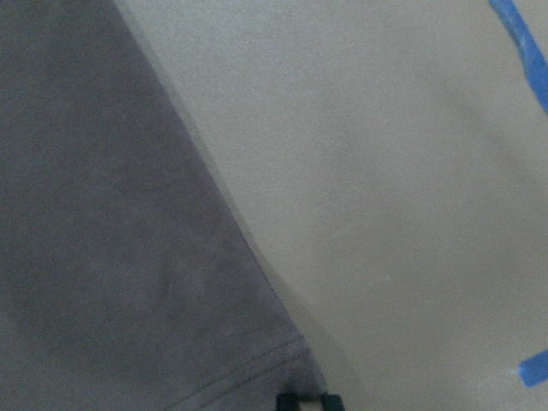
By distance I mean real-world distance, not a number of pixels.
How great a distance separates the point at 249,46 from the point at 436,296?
0.12 metres

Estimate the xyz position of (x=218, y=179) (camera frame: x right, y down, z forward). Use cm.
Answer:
(-2.3, -1.0, 15.9)

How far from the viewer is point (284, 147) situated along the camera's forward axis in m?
0.16

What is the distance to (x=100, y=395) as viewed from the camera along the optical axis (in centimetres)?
15.6

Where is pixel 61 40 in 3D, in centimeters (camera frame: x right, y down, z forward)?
(-8.9, -6.8, 16.4)

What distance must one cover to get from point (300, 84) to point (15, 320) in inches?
5.89

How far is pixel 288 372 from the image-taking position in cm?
15.0

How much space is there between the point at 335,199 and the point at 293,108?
4.0cm

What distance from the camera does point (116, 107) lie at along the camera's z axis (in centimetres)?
16.2

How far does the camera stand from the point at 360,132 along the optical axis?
6.20 inches

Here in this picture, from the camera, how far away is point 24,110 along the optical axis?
164 mm

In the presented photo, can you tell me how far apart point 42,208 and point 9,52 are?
67mm

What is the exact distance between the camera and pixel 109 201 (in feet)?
0.53

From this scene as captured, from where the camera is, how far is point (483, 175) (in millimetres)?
155

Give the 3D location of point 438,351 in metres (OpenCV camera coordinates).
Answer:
(0.063, 0.057, 0.153)

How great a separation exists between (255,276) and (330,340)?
0.126 feet

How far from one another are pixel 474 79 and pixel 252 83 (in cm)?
8.8

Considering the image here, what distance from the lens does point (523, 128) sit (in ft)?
0.51
